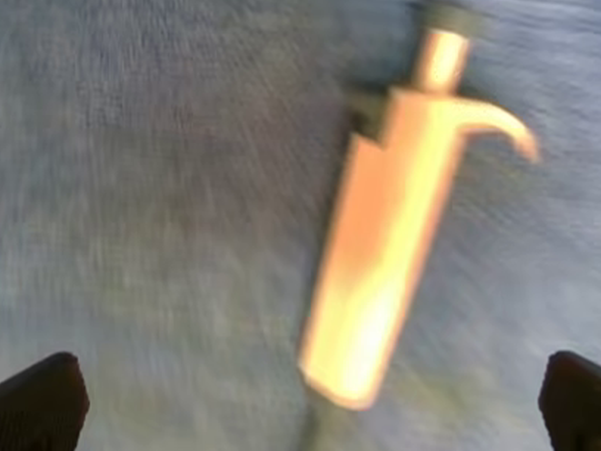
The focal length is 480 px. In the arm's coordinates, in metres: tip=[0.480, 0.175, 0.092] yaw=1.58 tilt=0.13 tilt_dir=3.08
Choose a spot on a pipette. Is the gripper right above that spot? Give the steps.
Pipette: pixel (392, 258)
Spot straight below the gripper: (314, 221)
Gap right in the image: about 0.028 m
Gap up in the image: about -0.006 m
Image right, in the arm's axes = (cos(yaw), sin(yaw)) = (cos(1.58), sin(1.58)) = (-0.009, 1.000)
Image up, in the arm's axes = (-sin(yaw), cos(yaw)) = (-1.000, -0.009)
Move = gap right * image right + gap up * image up = 0.028 * (-0.009, 1.000) + (-0.006) * (-1.000, -0.009) = (0.006, 0.028) m
Target = tip + move = (0.480, 0.175) + (0.006, 0.028) = (0.486, 0.203) m
Distance to move = sqrt(0.006^2 + 0.028^2) = 0.029 m
Lined up (within 0.02 m)? 0.029 >= 0.02, so no
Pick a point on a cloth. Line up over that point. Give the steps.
Cloth: pixel (134, 161)
Spot straight below the gripper: (314, 221)
Gap right in the image: about -0.068 m
Gap up in the image: about 0.024 m
Image right, in the arm's axes = (cos(yaw), sin(yaw)) = (cos(1.58), sin(1.58)) = (-0.009, 1.000)
Image up, in the arm's axes = (-sin(yaw), cos(yaw)) = (-1.000, -0.009)
Move = gap right * image right + gap up * image up = -0.068 * (-0.009, 1.000) + 0.024 * (-1.000, -0.009) = (-0.023, -0.068) m
Target = tip + move = (0.480, 0.175) + (-0.023, -0.068) = (0.457, 0.107) m
Distance to move = sqrt((-0.023)^2 + (-0.068)^2) = 0.072 m
Lined up before the move (within 0.02 m)? 0.072 >= 0.02, so no
